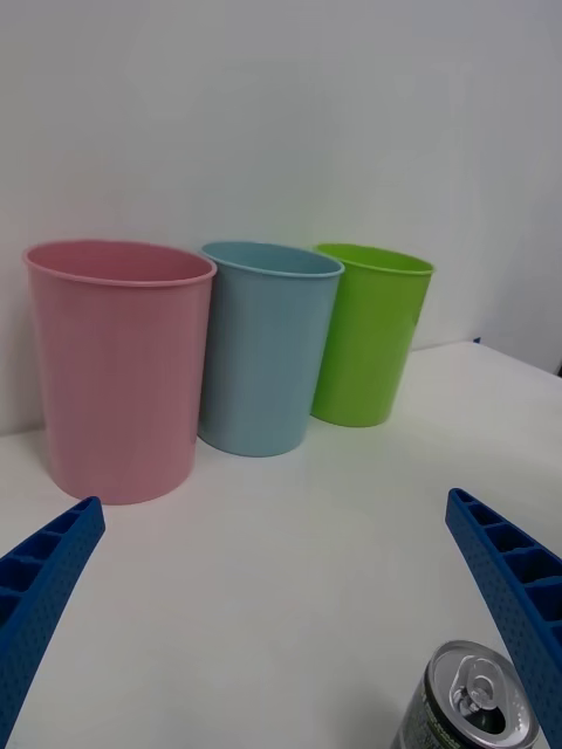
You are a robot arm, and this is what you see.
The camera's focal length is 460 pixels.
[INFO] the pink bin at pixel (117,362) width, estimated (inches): 5.7
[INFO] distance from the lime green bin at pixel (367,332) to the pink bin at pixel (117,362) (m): 0.321
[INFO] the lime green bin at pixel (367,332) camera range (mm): 584
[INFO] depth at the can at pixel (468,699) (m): 0.222
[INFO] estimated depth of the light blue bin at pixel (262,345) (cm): 49.0
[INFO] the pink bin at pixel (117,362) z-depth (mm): 383
